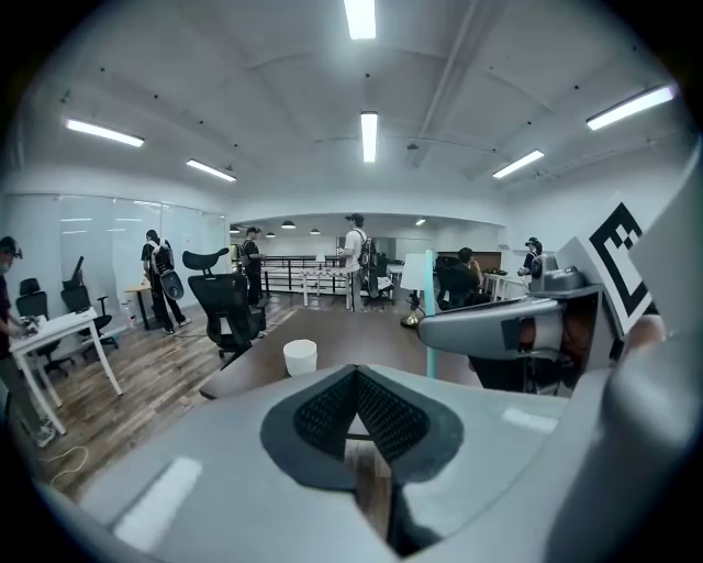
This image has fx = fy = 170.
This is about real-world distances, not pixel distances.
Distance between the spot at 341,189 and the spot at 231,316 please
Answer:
Roughly 146.3 inches in a straight line.
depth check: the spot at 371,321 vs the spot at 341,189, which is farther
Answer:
It would be the spot at 341,189.
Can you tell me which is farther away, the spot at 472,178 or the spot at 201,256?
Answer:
The spot at 472,178 is more distant.
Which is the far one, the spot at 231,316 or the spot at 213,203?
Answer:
The spot at 213,203 is further.
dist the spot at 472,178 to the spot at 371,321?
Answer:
Estimated: 191.1 inches.
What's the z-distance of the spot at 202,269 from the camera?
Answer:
It's 35.6 inches away.
